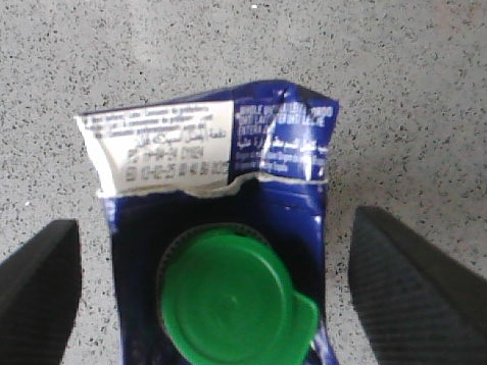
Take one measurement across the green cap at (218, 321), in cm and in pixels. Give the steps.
True size ≈ 3.1 cm
Opposite edges: (180, 352), (285, 268)
Size in the image = √((285 - 180)² + (352 - 268)²) = 134 px
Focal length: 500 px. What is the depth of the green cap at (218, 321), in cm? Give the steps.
Distance = focal length × true size / size in the image = 500 × 3.1 / 134 = 11.6 cm
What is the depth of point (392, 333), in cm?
9.5
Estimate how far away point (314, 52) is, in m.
0.357
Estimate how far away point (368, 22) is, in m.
0.367
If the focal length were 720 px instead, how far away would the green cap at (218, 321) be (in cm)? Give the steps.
Distance = focal length × true size / size in the image = 720 × 3.1 / 134 = 16.7 cm
